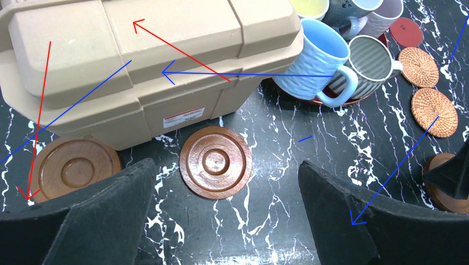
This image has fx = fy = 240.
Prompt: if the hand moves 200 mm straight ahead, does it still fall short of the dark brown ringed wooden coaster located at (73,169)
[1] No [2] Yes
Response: 1

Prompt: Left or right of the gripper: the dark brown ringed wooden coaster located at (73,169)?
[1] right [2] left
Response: 2

